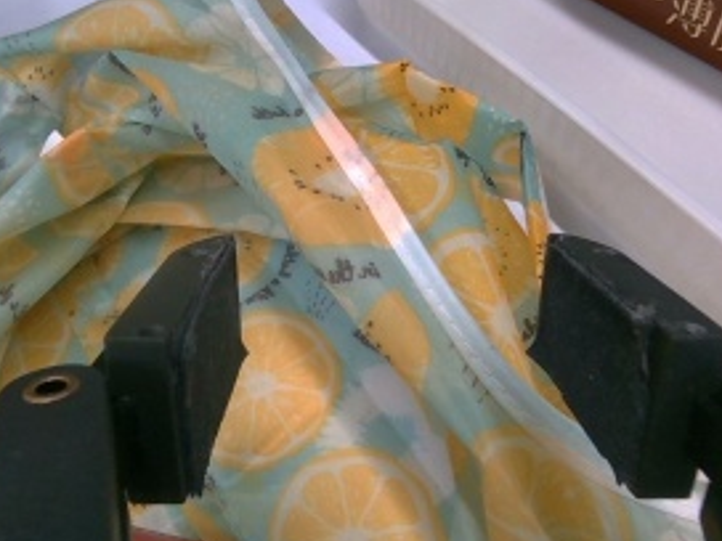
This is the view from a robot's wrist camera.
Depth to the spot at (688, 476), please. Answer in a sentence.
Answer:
In this image, the depth of the spot at (688, 476) is roughly 7.5 centimetres.
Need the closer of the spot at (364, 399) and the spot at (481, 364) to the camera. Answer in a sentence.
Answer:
Looking at the spot at (364, 399) and the spot at (481, 364), what sits nearer the lens is the spot at (481, 364).
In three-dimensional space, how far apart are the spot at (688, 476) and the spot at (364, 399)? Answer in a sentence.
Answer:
distance from the spot at (688, 476) to the spot at (364, 399) is roughly 11.8 centimetres
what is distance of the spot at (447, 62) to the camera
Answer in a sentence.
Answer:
From the viewpoint of this photo, the spot at (447, 62) is 22.8 centimetres away.
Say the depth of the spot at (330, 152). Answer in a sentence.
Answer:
The camera sees the spot at (330, 152) at a depth of 15.4 centimetres.
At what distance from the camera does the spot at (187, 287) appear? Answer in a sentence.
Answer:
In camera coordinates, the spot at (187, 287) has a depth of 8.1 centimetres.
